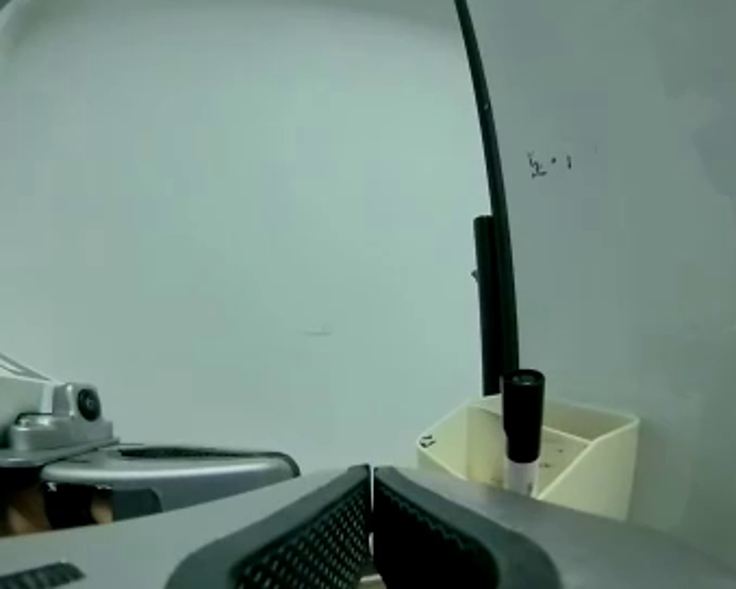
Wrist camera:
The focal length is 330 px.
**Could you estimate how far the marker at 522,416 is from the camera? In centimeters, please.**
13.2 centimeters

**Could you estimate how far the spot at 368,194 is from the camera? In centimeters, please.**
94.7 centimeters

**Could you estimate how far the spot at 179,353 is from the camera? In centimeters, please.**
76.3 centimeters

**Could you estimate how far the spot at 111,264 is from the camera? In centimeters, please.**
68.1 centimeters

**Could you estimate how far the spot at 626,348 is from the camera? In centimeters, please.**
18.6 centimeters

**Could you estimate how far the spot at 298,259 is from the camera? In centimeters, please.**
87.8 centimeters

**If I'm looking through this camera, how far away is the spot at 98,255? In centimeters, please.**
66.5 centimeters

